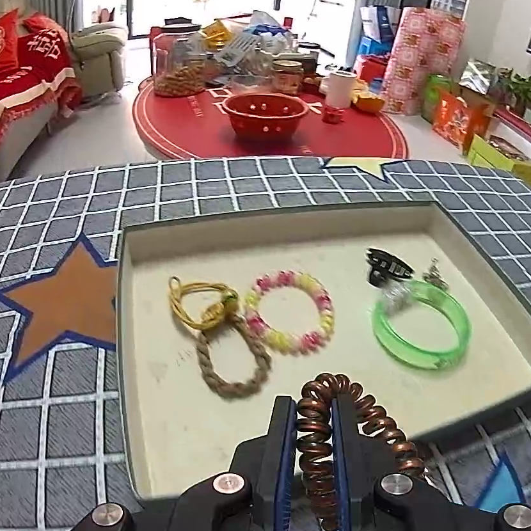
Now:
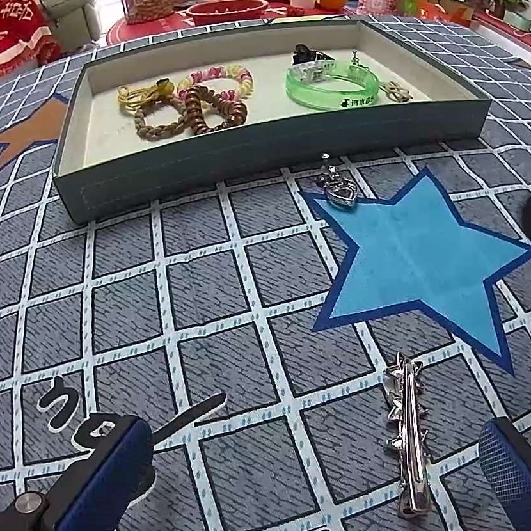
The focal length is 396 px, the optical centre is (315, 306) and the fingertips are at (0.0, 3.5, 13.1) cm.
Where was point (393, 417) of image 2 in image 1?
out of view
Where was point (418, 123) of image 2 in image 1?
[510, 400]
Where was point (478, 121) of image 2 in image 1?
out of view
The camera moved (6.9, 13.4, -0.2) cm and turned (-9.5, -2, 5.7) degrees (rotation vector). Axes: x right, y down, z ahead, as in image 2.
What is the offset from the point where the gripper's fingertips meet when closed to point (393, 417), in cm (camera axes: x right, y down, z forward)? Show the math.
Match in image 1: out of view, so can't triangulate
Estimated depth ≈ 13.9 cm
Right of the camera ≈ 2.8 cm
Down from the camera ≈ 4.1 cm
Offset = (right, down, depth) - fingertips = (2.8, 4.1, 13.9) - (0.0, 3.5, 13.1) = (2.8, 0.6, 0.8) cm
Between the fingers? maybe
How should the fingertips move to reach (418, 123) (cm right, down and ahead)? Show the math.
Match in image 1: (510, 400)
Lens distortion: too large to triangulate
Estimated depth ≈ 23.4 cm
Right of the camera ≈ 6.8 cm
Down from the camera ≈ -12.0 cm
Offset = (right, down, depth) - fingertips = (6.8, -12.0, 23.4) - (0.0, 3.5, 13.1) = (6.8, -15.5, 10.3) cm
Between the fingers? no
